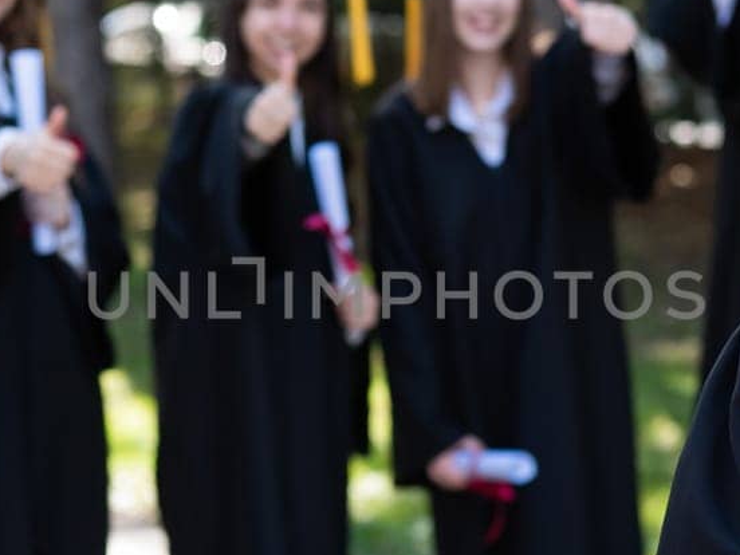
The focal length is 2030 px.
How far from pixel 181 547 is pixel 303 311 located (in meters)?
0.63

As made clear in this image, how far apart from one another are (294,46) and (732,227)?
1.13 meters

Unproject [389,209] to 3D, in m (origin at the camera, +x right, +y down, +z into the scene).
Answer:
(0.05, -0.16, 4.93)

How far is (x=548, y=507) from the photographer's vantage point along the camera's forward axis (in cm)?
484

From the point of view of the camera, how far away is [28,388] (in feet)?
15.3

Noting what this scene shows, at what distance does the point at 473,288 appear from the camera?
488 cm

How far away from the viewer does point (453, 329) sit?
490 cm

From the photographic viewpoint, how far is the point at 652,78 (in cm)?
1464

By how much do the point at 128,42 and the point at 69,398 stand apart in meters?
30.3

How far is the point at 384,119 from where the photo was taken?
4.98 m

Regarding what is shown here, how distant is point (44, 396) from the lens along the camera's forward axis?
4.66 metres

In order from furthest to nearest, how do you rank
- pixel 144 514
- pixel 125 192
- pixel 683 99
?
pixel 125 192 → pixel 683 99 → pixel 144 514

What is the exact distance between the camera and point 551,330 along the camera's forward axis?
4.88 m

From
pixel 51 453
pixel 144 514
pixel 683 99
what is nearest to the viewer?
pixel 51 453

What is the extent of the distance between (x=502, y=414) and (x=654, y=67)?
11.9m

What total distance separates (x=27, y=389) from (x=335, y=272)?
2.53 feet

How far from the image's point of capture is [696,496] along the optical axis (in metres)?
2.38

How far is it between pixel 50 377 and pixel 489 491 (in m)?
1.07

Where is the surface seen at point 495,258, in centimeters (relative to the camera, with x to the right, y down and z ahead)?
(30, -5, 488)

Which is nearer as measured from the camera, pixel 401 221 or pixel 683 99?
pixel 401 221

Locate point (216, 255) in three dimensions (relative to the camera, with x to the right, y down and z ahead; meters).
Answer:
(-0.35, -0.05, 4.68)

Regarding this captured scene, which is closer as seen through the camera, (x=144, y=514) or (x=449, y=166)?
(x=449, y=166)

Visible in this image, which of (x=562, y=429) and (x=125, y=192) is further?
(x=125, y=192)
